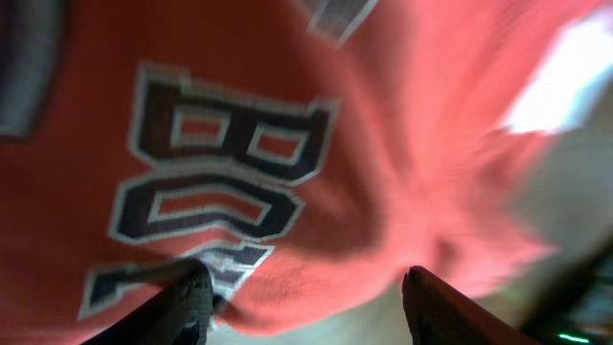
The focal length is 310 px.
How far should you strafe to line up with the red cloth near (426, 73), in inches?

2.1 inches to the right.

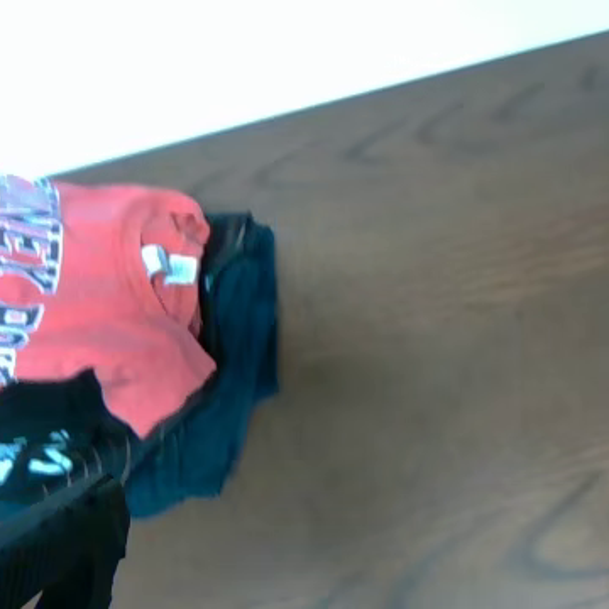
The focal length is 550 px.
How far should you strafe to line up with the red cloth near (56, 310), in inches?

9.5 inches to the left.

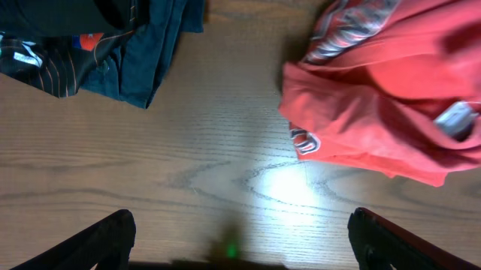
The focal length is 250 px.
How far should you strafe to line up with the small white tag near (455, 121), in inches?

8.7 inches to the right.

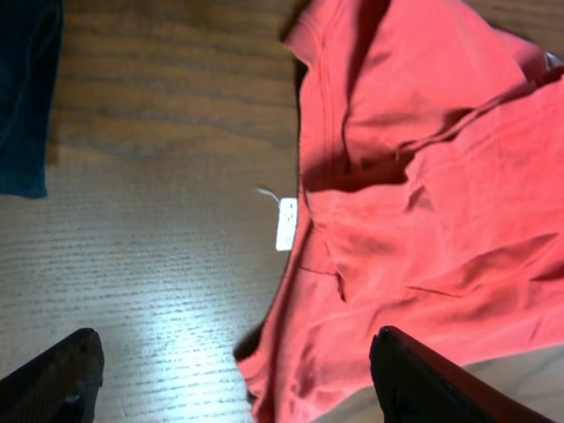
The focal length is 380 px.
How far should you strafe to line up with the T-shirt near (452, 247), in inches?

6.0 inches to the right.

